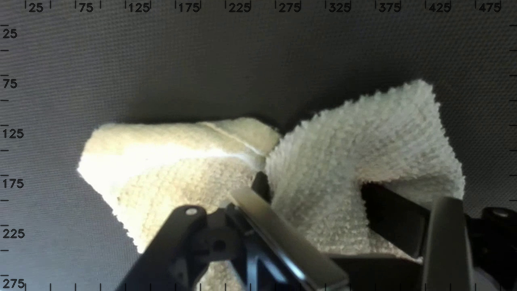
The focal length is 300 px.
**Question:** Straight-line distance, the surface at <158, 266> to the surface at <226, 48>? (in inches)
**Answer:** 4.2 in.

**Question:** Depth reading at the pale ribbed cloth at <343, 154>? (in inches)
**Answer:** 5.6 in.

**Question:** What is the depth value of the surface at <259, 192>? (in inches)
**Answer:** 5.6 in.

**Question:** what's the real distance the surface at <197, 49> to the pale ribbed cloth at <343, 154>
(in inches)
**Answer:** 3.5 in.

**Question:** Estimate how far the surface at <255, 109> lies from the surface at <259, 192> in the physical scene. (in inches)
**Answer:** 1.9 in.

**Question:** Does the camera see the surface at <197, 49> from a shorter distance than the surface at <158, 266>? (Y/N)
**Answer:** N.

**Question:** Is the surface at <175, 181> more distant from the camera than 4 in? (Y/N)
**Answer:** Y.

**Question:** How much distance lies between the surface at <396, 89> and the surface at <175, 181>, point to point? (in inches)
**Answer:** 4.9 in.

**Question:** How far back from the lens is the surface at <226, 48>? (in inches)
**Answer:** 5.8 in.

